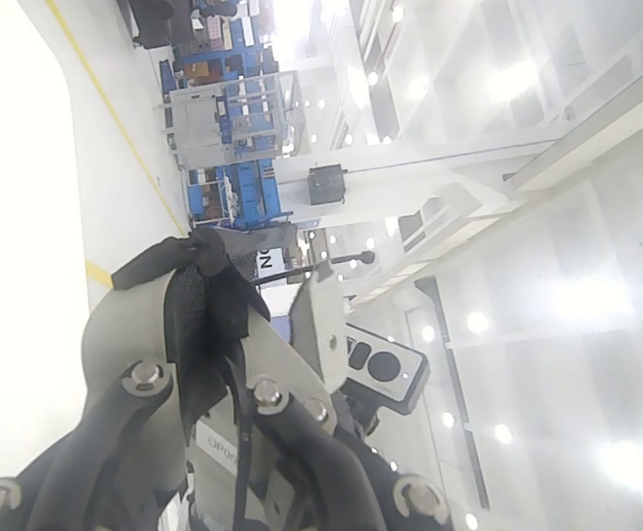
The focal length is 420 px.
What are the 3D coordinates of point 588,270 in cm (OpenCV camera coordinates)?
(276.9, 8.3, 552.4)

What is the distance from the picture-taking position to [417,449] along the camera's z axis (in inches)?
273.90

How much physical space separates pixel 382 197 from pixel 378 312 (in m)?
2.388

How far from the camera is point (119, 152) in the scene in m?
3.069

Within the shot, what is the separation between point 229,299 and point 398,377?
160 mm

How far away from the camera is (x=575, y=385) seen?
5.552m

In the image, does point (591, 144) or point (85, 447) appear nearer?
point (85, 447)

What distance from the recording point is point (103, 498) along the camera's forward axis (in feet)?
0.212

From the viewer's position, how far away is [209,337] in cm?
11.6

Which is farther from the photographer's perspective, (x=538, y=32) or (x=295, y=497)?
(x=538, y=32)

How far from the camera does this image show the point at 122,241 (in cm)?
281.1

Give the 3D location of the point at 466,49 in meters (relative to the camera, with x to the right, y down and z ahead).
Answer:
(1.706, -2.727, 6.182)

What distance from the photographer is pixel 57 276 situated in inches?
18.87

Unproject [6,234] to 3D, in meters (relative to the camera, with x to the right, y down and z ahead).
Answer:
(-0.328, -0.034, 0.378)

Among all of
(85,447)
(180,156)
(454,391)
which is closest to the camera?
(85,447)

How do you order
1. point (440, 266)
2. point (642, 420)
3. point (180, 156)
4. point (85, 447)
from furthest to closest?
point (440, 266) > point (180, 156) > point (642, 420) > point (85, 447)

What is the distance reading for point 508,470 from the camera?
6169 mm

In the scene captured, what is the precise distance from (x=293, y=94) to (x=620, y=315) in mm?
4784

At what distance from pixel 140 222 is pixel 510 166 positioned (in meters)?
5.048

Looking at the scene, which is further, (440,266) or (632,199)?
(440,266)

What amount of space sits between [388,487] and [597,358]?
604.9 centimetres

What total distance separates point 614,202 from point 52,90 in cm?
585.3

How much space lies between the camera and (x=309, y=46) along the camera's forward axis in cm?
682.5
